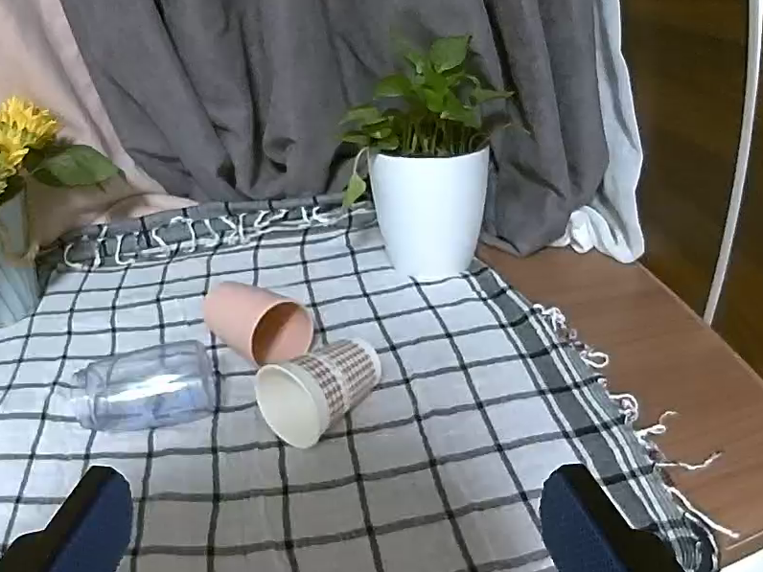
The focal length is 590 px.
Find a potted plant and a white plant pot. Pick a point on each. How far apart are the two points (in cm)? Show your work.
Potted plant: at (425, 145), depth ≈ 62.2 cm
White plant pot: at (430, 201), depth ≈ 62.9 cm
Offset in the image plane ≈ 6.3 cm
Depth offset = 62.9 - 62.2 = 0.7 cm
Distance = sqrt(offset in the image plane^2 + depth offset^2) = sqrt(6.3^2 + 0.7^2) = 6.3 cm
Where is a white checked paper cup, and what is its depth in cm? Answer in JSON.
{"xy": [303, 396], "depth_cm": 45.0}
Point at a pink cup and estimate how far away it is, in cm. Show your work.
Position in the image: (265, 326)
Edges: (241, 354), (272, 292)
Size in the image = sqrt((272 - 241)^2 + (354 - 292)^2) = 69 px
Physical size ≈ 6.5 cm
Depth = focal length * physical size / size in the image = 590 * 6.5 / 69 = 55.6 cm
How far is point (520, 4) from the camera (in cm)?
56.7
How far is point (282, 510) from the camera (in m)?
0.42
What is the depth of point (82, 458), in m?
0.48
